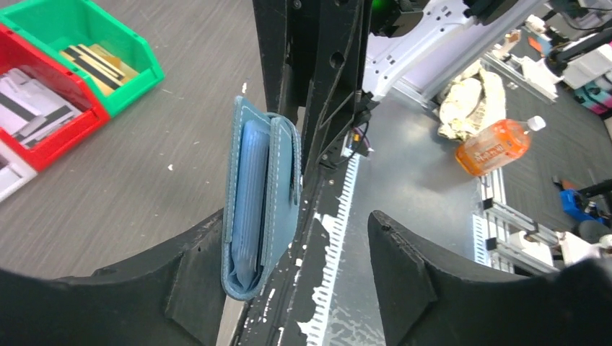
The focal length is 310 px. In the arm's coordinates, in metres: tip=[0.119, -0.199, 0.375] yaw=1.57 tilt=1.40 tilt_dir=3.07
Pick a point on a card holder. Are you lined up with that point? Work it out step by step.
Card holder: at (264, 173)
Spot straight below the gripper: (203, 302)
Offset right in the image ~ -0.024 m, ignoring height (the point only appears right of the landing spot because of the viewpoint)
Offset up in the image ~ 0.006 m
Image right, in the arm's axes = (cos(yaw), sin(yaw)) = (cos(1.57), sin(1.57)) = (0.001, 1.000)
Image up, in the arm's axes = (-sin(yaw), cos(yaw)) = (-1.000, 0.001)
Move = offset right * image right + offset up * image up = -0.024 * (0.001, 1.000) + 0.006 * (-1.000, 0.001) = (-0.006, -0.024) m
New position = tip + move = (0.119, -0.199) + (-0.006, -0.024) = (0.113, -0.223) m
Length of the move = sqrt((-0.006)**2 + (-0.024)**2) = 0.025 m
Lined up (within 0.02 m)? 0.025 >= 0.02, so no
